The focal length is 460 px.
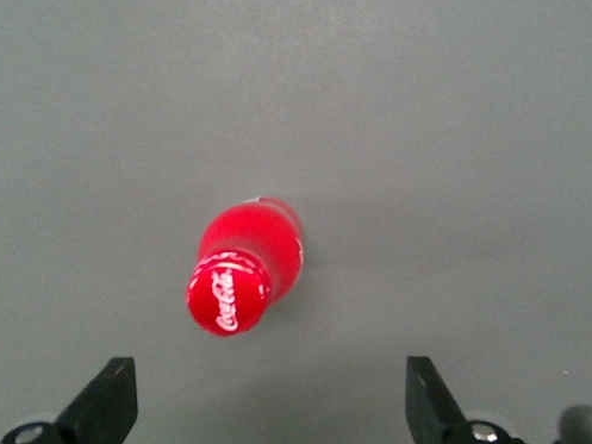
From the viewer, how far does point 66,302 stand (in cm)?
33.6

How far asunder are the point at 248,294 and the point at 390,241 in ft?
0.671

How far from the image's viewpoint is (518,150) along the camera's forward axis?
1.099ft

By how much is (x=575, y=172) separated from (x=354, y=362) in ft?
0.713

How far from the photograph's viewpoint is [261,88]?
0.326 m

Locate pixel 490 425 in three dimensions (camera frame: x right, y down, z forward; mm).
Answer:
(41, 43, 96)

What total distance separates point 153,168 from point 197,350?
0.138 meters

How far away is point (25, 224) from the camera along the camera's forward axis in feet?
1.084

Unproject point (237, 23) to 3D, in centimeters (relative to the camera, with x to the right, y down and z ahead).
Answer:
(-4.2, -14.2, 32.2)

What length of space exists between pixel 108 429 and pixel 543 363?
13.07 inches

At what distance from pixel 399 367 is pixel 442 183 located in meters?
0.140

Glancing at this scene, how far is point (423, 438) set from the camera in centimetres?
11.7

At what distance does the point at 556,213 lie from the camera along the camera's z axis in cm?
34.0

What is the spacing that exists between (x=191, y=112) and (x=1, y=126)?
0.447 ft

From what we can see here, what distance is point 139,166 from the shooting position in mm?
329

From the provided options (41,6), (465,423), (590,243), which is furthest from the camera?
(590,243)

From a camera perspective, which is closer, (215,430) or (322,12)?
(322,12)

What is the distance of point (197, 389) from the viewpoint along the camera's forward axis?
0.344 m

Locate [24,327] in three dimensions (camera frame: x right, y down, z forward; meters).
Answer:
(-0.200, 0.078, 0.337)

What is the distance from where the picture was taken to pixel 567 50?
33.0cm

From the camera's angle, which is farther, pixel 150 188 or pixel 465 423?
pixel 150 188

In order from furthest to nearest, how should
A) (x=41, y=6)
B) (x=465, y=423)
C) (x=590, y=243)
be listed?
(x=590, y=243), (x=41, y=6), (x=465, y=423)

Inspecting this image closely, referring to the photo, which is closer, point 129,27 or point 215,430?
point 129,27
